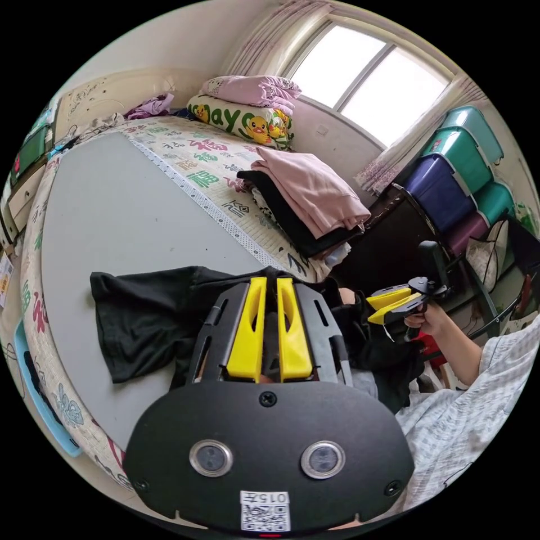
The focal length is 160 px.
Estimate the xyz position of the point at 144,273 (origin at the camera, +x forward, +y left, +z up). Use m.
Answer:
(0.211, 0.213, 0.004)

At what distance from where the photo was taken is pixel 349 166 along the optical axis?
1.127m

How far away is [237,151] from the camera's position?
2.283 ft

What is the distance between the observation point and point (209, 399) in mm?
44

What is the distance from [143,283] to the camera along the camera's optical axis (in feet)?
0.676

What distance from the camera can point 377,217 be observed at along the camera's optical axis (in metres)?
0.793

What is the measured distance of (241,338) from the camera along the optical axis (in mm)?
74

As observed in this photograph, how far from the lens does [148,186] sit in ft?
1.041

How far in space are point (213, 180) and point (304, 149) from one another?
1.297m

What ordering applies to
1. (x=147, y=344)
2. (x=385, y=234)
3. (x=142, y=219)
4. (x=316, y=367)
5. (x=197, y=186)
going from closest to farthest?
(x=316, y=367) → (x=147, y=344) → (x=142, y=219) → (x=197, y=186) → (x=385, y=234)

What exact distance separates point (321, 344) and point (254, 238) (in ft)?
1.141

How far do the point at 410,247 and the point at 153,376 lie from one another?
1.213 m

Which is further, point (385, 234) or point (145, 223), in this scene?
point (385, 234)

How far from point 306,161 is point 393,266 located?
2.772 ft

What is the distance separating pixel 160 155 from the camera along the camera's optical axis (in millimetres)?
432

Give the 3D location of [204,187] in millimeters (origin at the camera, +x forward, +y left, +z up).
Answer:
(418, 211, 276)

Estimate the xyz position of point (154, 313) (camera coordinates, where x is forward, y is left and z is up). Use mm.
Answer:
(208, 190, -61)

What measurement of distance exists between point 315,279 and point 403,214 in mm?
783

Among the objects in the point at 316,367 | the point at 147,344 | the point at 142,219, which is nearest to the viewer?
the point at 316,367

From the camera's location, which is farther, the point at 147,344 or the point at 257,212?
the point at 257,212

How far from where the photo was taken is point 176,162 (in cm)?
44.0

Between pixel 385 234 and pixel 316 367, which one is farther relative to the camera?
pixel 385 234

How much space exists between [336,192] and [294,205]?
142 mm
